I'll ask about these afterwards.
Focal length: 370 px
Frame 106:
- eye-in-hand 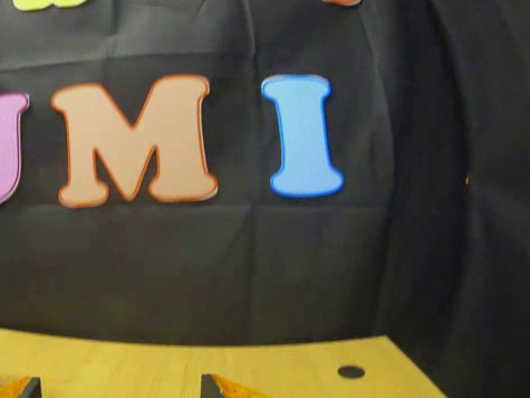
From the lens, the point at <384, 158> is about 83.7cm away.
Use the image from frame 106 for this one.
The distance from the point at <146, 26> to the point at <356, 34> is 52.1cm.
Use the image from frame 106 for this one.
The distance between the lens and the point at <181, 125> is 77.2cm.
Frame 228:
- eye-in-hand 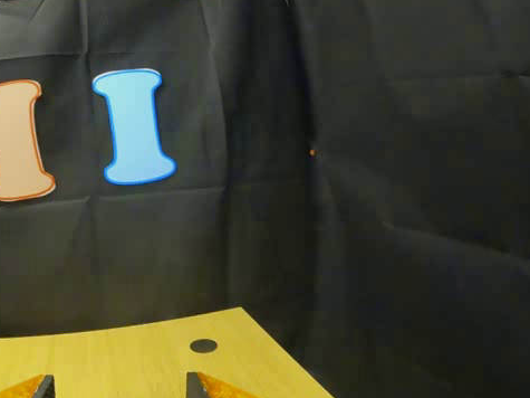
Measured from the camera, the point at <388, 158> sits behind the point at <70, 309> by 15.7cm.
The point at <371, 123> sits 90.6cm from the camera.
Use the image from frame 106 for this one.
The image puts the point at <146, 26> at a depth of 77.3cm.
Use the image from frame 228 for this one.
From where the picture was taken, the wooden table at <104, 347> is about 66.3cm away.
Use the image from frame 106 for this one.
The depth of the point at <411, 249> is 84.8cm.
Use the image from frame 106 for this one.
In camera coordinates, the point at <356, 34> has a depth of 85.2cm.
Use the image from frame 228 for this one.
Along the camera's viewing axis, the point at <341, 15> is 90.8cm out.
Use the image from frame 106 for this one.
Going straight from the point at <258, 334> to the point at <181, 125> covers 54.8cm.
